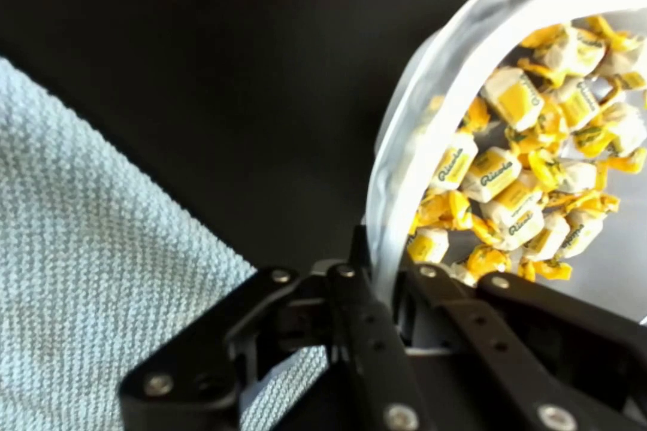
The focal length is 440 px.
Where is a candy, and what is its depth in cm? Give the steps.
Pixel: (492, 173)
Edges: (467, 197), (510, 153)
Size in the image = sqrt((510 - 467)^2 + (197 - 153)^2) = 62 px
Physical size: about 2.4 cm
Distance = focal length * physical size / size in the image = 440 * 2.4 / 62 = 17.0 cm
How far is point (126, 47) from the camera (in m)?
0.15
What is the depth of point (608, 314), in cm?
10.8
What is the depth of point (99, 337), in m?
0.21
